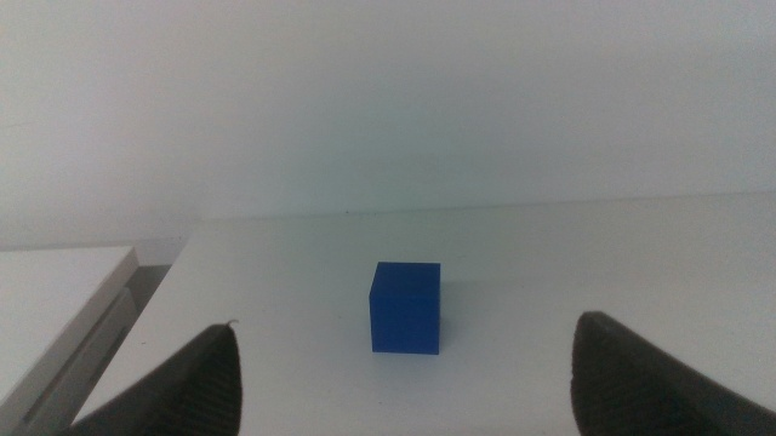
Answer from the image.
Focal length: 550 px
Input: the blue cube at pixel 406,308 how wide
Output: 5.0 cm
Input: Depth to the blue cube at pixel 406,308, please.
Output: 39.5 cm
